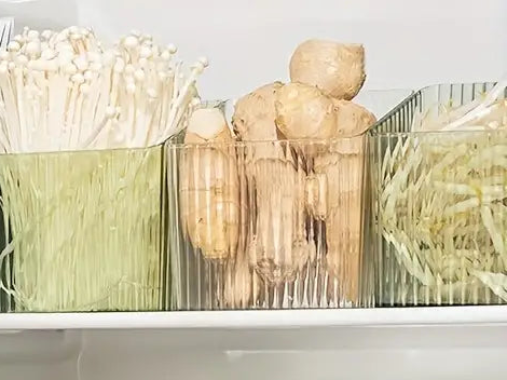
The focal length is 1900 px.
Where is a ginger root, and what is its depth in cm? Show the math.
Position in the image: (271, 189)
Endpoints: (258, 90), (284, 282)
Span in pixels = sqrt((284 - 258)^2 + (282 - 90)^2) = 194 px
Actual span: about 11.1 cm
Distance = focal length * actual span / span in pixels = 1900 * 11.1 / 194 = 108.7 cm
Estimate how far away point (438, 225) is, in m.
1.07
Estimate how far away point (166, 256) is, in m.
1.13
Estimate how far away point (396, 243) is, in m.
1.08
